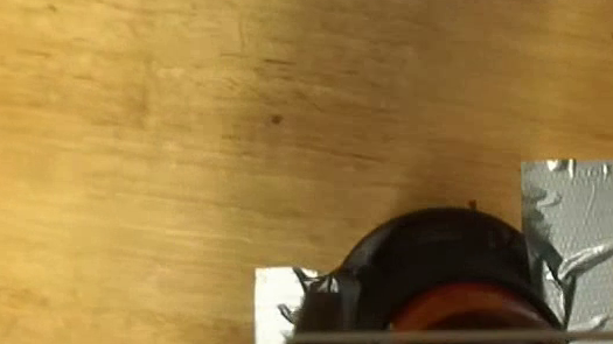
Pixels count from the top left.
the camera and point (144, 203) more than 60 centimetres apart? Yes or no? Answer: no
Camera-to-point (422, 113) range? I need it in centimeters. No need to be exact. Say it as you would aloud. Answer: thirty-seven centimetres
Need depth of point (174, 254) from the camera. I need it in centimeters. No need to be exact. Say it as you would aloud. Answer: thirty-eight centimetres
